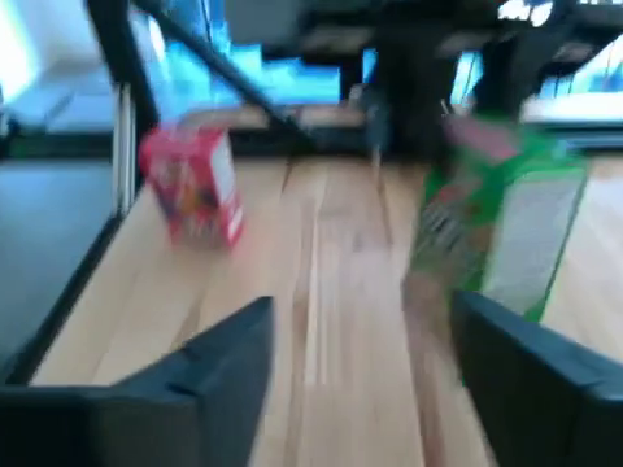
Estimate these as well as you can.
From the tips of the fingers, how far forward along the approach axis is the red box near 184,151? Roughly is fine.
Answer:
about 289 millimeters
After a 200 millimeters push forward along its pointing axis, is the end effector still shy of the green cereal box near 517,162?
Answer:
no
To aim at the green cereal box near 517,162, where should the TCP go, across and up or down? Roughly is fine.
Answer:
85 millimeters to the right; 16 millimeters up
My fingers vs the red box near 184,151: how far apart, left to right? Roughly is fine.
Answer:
138 millimeters to the left
